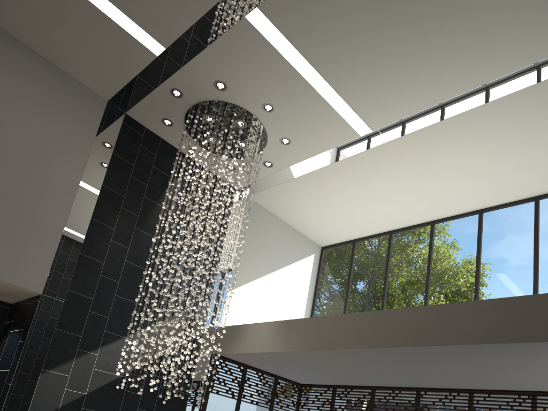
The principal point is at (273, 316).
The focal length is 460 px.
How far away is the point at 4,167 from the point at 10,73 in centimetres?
129

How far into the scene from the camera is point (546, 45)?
16.1 ft

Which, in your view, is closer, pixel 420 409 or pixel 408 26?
pixel 408 26

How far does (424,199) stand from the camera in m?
7.94

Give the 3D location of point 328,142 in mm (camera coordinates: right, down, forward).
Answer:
(828, -2631, 6966)

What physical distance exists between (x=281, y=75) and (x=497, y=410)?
18.1ft

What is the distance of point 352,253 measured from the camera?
9655 mm

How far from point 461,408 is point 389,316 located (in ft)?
7.96

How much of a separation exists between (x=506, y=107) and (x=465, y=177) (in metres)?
1.52

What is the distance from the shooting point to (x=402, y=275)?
8.62 metres

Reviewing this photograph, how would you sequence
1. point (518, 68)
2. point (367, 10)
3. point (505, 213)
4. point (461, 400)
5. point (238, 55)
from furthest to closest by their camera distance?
1. point (505, 213)
2. point (461, 400)
3. point (238, 55)
4. point (518, 68)
5. point (367, 10)

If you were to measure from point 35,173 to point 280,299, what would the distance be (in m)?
4.83

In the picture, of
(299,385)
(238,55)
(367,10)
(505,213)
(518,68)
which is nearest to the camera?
(367,10)

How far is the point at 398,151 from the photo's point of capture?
6.89 meters

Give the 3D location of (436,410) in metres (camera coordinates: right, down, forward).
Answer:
(2.58, 1.50, 7.33)

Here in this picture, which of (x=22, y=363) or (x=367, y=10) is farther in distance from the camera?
(x=22, y=363)

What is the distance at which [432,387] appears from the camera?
24.3 feet

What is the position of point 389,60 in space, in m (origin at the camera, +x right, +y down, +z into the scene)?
(1.36, -3.00, 5.42)

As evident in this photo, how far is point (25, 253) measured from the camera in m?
5.98

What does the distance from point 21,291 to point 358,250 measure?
628 cm

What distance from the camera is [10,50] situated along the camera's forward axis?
6.05m

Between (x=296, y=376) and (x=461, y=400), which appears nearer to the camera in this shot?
(x=461, y=400)

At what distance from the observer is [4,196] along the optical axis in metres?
5.85
